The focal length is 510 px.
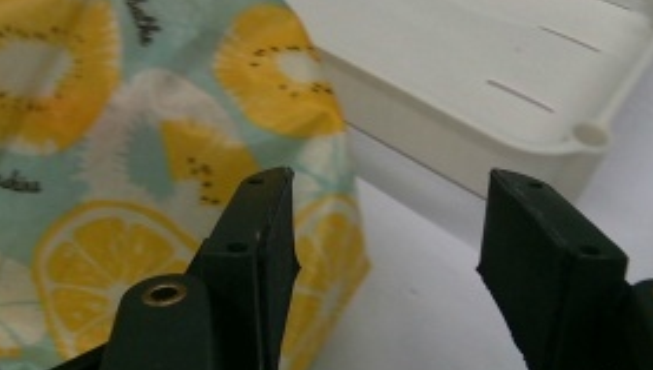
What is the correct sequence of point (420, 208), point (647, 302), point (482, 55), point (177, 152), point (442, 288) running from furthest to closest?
point (482, 55)
point (420, 208)
point (442, 288)
point (177, 152)
point (647, 302)

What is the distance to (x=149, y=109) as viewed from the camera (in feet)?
0.530

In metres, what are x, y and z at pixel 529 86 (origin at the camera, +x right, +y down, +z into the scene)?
(0.101, -0.049, 0.251)

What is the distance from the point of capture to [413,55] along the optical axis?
26.7cm

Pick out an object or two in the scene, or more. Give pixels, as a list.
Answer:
- empty white tray (647, 24)

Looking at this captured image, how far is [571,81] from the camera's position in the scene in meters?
0.253

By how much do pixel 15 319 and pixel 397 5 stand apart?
0.242 meters

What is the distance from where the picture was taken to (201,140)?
15.9cm

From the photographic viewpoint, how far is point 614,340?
0.239 ft

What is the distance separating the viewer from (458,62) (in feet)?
0.864

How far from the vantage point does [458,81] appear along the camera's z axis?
253 mm

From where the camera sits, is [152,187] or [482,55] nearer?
[152,187]

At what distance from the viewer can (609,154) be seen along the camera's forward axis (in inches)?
8.79

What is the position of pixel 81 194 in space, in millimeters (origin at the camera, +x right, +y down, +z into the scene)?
(-78, 3, 166)

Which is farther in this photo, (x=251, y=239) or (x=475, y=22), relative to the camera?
(x=475, y=22)

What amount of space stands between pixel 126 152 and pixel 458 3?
8.60 inches

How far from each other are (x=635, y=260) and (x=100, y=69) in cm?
20.1

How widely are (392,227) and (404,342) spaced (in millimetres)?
47
